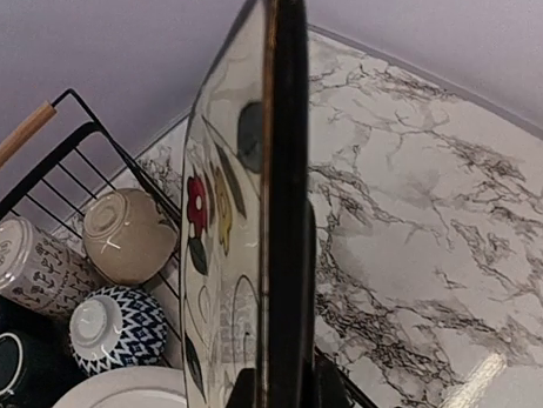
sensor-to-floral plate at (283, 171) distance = 6.2 centimeters
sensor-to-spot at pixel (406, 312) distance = 35.6 centimeters
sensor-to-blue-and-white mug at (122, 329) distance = 35.8 centimeters
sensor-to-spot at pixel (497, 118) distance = 43.5 centimeters
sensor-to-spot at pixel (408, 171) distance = 43.7 centimeters
